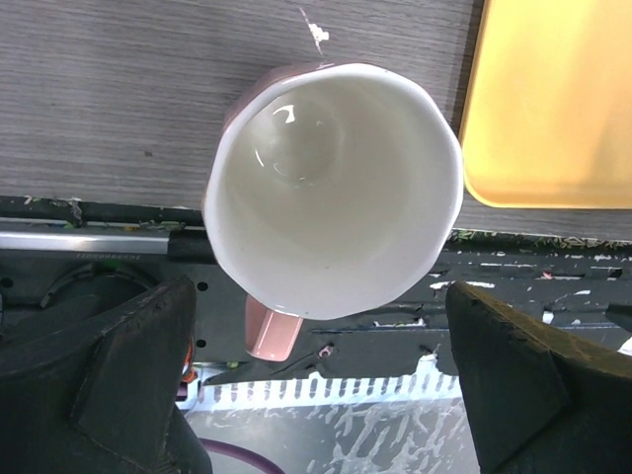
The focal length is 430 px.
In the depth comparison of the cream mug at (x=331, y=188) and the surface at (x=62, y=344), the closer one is the surface at (x=62, y=344).
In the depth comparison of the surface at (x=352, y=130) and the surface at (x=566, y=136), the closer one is the surface at (x=352, y=130).
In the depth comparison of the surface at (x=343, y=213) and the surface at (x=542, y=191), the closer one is the surface at (x=343, y=213).
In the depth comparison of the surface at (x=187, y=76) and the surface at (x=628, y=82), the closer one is the surface at (x=187, y=76).
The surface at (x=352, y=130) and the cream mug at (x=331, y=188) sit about 3.4 cm from each other.
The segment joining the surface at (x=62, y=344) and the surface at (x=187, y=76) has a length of 16.1 cm.
